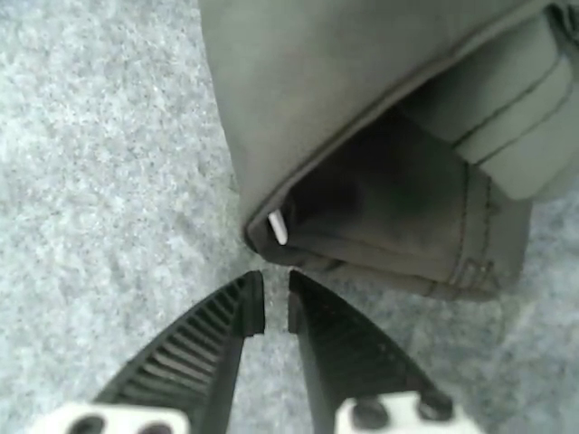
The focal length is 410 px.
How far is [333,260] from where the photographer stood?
0.399ft

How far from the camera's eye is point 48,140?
0.426ft

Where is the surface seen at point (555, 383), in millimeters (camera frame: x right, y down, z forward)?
(83, 52, 126)

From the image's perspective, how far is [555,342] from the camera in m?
0.13

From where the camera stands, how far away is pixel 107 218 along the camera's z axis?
0.426 ft

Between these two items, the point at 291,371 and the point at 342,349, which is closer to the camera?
the point at 342,349

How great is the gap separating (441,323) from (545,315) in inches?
1.25

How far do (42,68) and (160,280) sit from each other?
7.7cm

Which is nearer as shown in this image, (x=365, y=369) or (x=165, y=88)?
(x=365, y=369)

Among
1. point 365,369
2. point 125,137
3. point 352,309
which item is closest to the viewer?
point 365,369

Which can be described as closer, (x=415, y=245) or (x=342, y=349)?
(x=342, y=349)

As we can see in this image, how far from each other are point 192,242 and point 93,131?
47 millimetres

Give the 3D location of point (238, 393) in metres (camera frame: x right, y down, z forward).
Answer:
(-0.016, 0.056, 0.131)

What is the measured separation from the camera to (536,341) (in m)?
0.13

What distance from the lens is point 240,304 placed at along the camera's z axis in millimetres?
108

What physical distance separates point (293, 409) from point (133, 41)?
0.13 m

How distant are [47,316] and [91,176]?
47 mm

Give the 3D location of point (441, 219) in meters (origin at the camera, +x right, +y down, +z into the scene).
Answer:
(0.044, 0.000, 0.119)

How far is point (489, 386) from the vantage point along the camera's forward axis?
12.7cm

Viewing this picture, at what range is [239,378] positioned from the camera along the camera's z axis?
130mm

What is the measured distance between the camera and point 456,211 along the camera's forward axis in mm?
118

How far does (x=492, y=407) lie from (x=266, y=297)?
3.08 inches

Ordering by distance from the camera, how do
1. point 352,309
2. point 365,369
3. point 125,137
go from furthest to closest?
1. point 125,137
2. point 352,309
3. point 365,369
